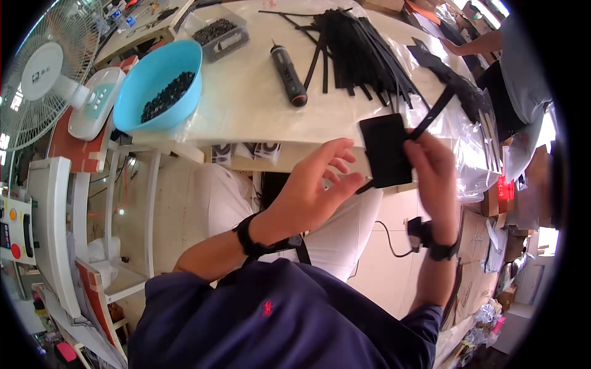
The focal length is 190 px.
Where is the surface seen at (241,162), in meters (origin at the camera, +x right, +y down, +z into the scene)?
(-0.127, -0.076, 0.702)

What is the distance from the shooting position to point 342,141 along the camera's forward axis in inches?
9.22

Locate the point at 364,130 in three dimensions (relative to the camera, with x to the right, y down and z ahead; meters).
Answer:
(0.115, -0.068, 0.217)

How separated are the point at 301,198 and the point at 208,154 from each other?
2.089 feet

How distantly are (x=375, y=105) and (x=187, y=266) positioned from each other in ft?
1.65

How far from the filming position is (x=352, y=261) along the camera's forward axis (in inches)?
19.89

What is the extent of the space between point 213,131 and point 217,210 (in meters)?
0.27

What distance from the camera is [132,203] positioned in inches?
46.75

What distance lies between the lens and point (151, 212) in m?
0.92

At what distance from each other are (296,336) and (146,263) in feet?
3.69

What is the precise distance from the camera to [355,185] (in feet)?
0.65

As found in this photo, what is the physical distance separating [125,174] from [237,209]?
1.21 meters

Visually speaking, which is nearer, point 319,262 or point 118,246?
point 319,262

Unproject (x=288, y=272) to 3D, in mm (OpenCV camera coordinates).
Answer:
(25, 173, 335)

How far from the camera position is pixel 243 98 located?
0.35 m

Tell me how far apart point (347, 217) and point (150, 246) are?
1059 millimetres

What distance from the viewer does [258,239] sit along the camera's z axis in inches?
9.58

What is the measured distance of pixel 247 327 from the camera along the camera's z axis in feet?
0.57

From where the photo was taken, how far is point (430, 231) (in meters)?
0.21
